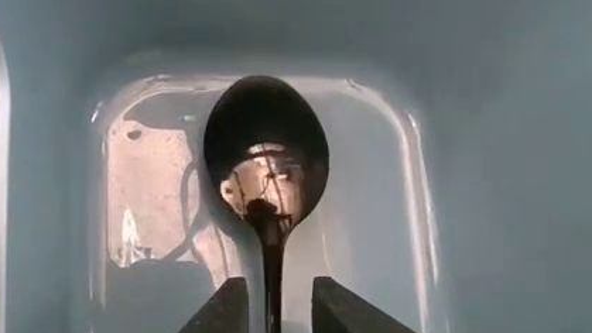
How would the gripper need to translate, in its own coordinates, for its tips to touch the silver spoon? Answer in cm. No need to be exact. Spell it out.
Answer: Zero centimetres left; three centimetres up; four centimetres forward.
